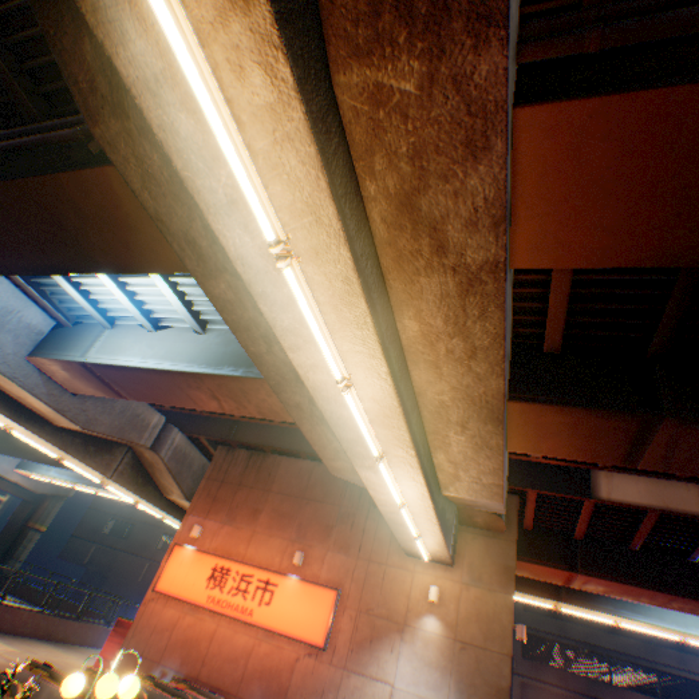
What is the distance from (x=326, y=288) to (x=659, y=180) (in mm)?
3611

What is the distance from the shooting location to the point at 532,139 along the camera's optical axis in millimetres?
4363

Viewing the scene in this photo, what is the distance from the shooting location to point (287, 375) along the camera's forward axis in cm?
801

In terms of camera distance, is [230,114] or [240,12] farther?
[230,114]

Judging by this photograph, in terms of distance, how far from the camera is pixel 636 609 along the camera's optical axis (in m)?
18.7

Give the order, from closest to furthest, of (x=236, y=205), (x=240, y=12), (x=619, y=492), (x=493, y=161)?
(x=240, y=12) < (x=493, y=161) < (x=236, y=205) < (x=619, y=492)

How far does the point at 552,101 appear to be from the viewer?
13.3 ft

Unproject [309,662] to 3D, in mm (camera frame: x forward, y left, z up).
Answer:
(12993, 1183, -9352)

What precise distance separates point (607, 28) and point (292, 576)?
15.5m

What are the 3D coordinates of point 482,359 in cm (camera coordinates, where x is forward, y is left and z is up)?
(606, -188, -14)

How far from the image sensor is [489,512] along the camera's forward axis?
527 inches

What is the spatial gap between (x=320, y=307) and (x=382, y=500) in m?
6.70

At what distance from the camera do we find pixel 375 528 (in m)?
14.9

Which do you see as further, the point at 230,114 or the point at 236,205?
the point at 236,205

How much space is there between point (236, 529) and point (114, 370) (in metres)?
7.71

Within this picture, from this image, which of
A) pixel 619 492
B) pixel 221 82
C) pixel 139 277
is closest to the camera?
pixel 221 82

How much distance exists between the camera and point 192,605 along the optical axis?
48.9 ft

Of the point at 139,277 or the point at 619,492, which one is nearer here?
the point at 139,277

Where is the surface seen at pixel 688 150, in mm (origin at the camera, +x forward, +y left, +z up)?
(4059, -3240, 1902)

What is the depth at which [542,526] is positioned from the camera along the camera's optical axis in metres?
16.8

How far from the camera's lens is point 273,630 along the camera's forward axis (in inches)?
536

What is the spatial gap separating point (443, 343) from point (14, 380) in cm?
1352

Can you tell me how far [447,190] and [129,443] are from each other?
18.8 m
